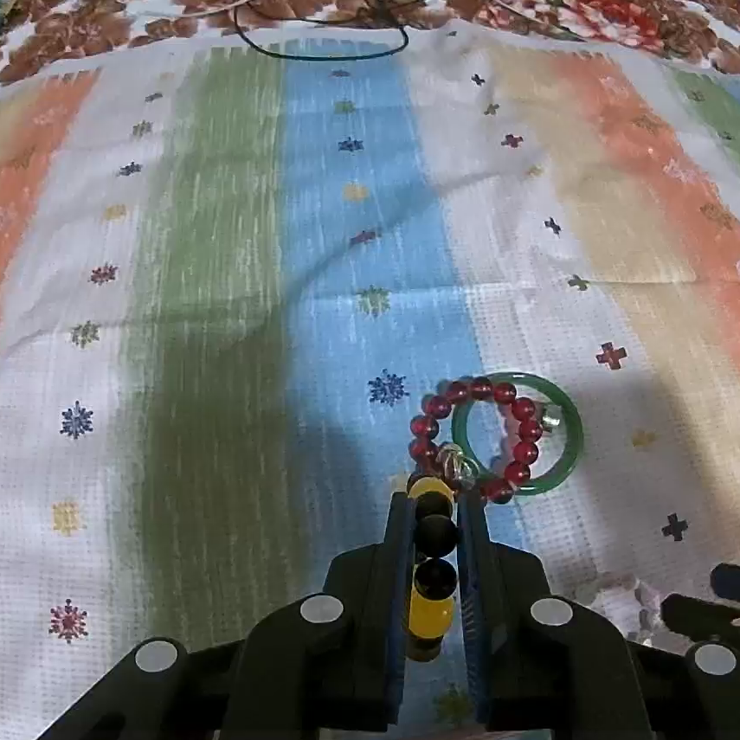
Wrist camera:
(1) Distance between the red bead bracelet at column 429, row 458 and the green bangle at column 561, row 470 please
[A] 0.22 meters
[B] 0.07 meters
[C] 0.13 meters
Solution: B
